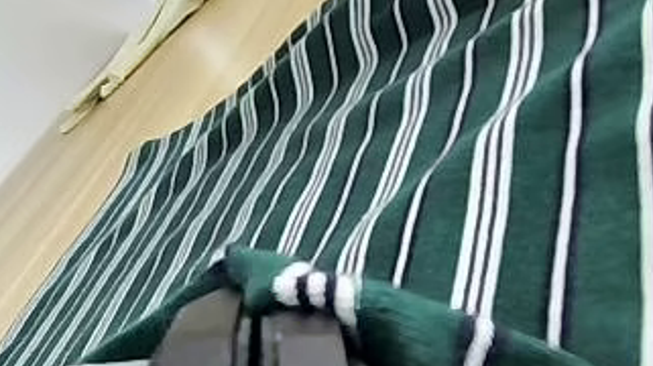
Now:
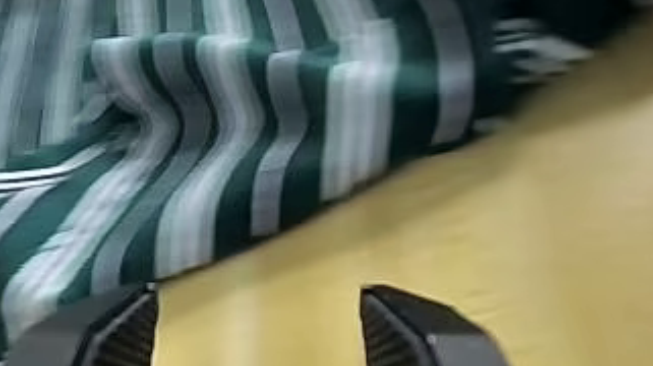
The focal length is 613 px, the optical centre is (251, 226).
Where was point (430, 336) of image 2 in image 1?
on the gripper
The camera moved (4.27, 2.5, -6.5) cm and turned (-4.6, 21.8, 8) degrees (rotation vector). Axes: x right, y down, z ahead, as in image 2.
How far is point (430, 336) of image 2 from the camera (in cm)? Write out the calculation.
In image 1: it moves with the camera, so can't triangulate
Depth by eye ≈ 7.5 cm
